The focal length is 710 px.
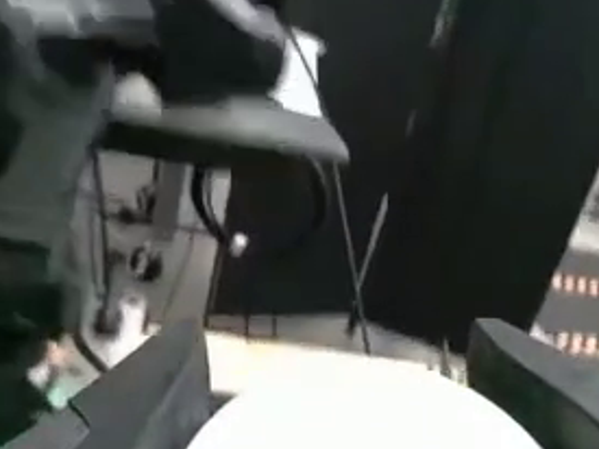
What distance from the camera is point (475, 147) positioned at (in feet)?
6.702

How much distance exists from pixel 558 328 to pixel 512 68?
123.2 centimetres

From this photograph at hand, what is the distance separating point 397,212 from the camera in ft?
7.145

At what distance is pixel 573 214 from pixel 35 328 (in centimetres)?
186.2

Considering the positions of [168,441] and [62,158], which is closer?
[168,441]

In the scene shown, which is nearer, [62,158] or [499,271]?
[62,158]

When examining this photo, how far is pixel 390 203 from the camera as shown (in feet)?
7.168

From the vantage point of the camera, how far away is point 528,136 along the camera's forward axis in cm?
198.8

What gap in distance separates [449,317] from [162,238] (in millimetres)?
1038

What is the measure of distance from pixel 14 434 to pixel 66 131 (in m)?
0.207

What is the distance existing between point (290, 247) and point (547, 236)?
3.331 ft

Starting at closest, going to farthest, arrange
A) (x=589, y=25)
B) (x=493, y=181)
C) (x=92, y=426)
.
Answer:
(x=92, y=426) → (x=589, y=25) → (x=493, y=181)

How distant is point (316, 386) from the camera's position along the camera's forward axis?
0.090 meters

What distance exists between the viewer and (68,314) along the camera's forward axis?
0.444 metres

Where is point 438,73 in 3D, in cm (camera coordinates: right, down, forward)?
(39.2, -42.7, 201.1)

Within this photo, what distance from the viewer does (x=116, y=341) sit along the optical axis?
1.846 feet

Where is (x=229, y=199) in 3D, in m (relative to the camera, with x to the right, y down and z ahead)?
(-0.152, -0.054, 1.538)

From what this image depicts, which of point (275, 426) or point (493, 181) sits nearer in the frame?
point (275, 426)

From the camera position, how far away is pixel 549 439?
0.082 meters

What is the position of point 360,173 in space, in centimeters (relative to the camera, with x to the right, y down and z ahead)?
(18.3, -15.5, 215.3)

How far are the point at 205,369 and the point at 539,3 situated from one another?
6.412 feet

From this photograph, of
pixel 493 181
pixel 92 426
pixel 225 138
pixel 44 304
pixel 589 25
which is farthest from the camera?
pixel 493 181

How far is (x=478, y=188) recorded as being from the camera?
2.082 m
